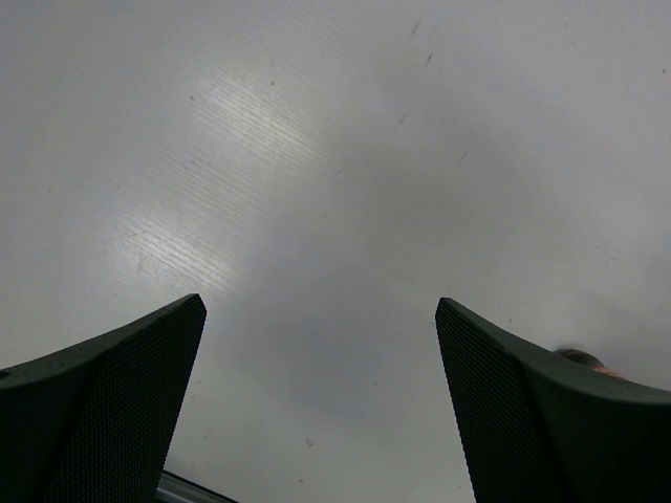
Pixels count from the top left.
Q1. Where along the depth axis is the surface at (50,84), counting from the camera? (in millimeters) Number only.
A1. 310

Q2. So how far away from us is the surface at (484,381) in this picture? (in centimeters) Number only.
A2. 10.2

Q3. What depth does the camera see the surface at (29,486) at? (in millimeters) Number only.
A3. 70

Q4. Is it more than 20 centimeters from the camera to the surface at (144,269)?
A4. yes

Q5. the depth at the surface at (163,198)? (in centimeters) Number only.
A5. 33.2

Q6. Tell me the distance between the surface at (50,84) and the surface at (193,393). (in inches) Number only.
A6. 10.8

